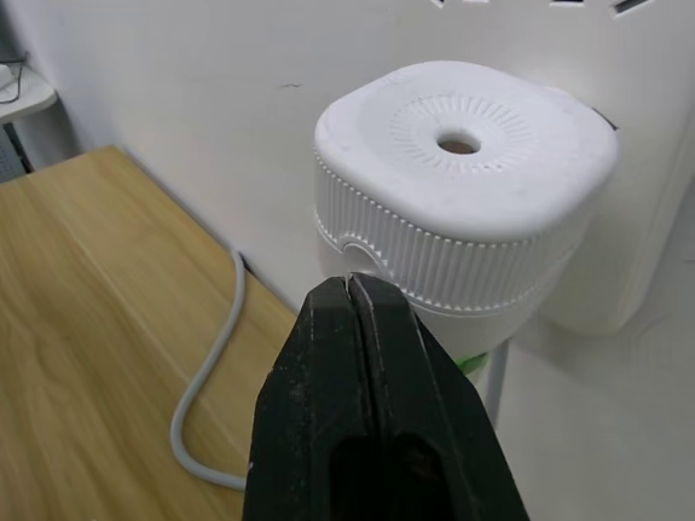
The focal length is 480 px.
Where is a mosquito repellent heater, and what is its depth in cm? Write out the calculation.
Pixel: (462, 172)
Edges: (323, 113), (568, 260)
Apparent size = √((568 − 323)² + (260 − 113)²) = 286 px
Physical size ≈ 5.9 cm
Distance = focal length × physical size ÷ apparent size = 480 × 5.9 ÷ 286 = 9.9 cm
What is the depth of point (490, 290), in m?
0.088
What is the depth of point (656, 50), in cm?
10.3
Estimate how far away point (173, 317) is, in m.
0.395
